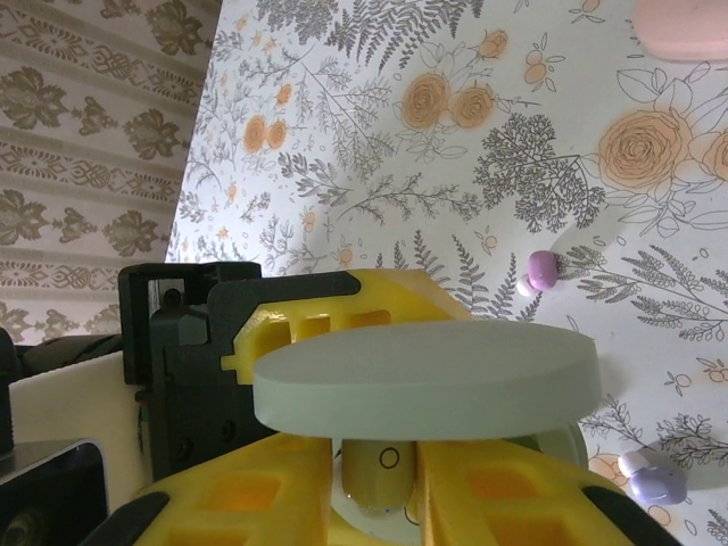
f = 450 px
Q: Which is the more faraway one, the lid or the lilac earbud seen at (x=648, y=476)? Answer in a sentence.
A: The lilac earbud is more distant.
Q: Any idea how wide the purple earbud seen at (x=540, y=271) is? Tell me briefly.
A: Best guess: 1.6cm.
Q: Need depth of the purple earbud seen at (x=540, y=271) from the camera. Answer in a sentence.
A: I'd say 23.7cm.
